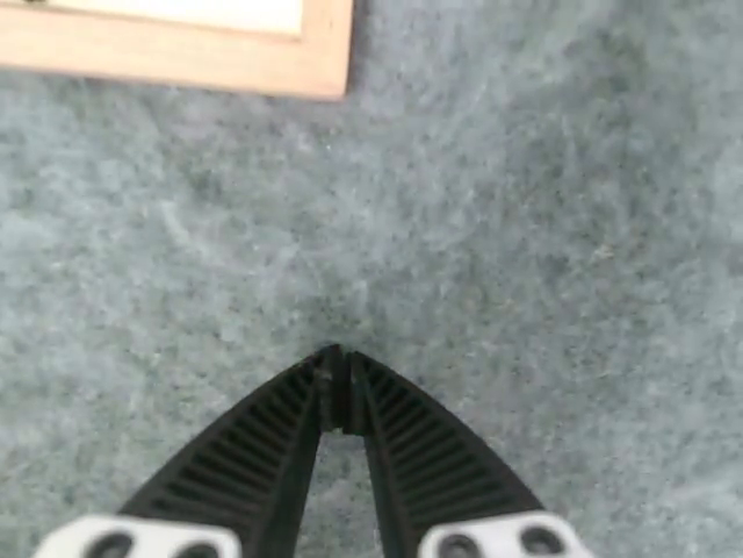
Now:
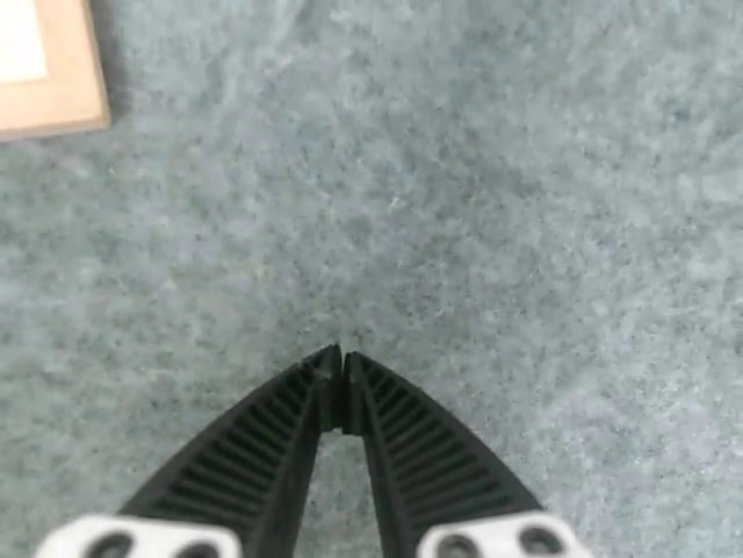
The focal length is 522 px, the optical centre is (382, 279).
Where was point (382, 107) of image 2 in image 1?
[623, 143]
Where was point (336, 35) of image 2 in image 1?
[600, 51]
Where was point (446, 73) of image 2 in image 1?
[703, 121]
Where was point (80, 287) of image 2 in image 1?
[268, 261]
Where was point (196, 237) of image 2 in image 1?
[392, 238]
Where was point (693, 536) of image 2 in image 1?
out of view
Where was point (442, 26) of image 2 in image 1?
[718, 66]
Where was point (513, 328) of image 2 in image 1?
[673, 405]
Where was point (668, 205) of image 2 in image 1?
out of view
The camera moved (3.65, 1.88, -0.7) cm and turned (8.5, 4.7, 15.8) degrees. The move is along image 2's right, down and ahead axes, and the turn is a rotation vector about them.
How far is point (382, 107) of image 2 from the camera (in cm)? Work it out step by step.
Match in image 1: (623, 143)
Lens distortion: small
With the camera's turn undone = (623, 143) rotated by (-8.5, -4.7, -15.8) degrees = (534, 175)
Parallax in x = 534 − 382 = 152 px
Pixels from centre = 534 − 382 = 152 px
Depth = (focal length × move right − pixels from centre × move ahead) ÷ parallax = (522 × 3.65 − 152 × (-0.7)) ÷ 152 = (1905.3 − (-106.4)) ÷ 152 = 2011.7 ÷ 152 = 13.2 cm
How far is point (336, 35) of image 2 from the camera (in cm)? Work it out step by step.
Match in image 1: (600, 51)
Lens distortion: small
With the camera's turn undone = (600, 51) rotated by (-8.5, -4.7, -15.8) degrees = (487, 102)
Parallax in x = 487 − 336 = 151 px
Pixels from centre = 487 − 382 = 105 px
Depth = (focal length × move right − pixels from centre × move ahead) ÷ parallax = (522 × 3.65 − 105 × (-0.7)) ÷ 151 = (1905.3 − (-73.5)) ÷ 151 = 1978.8 ÷ 151 = 13.1 cm
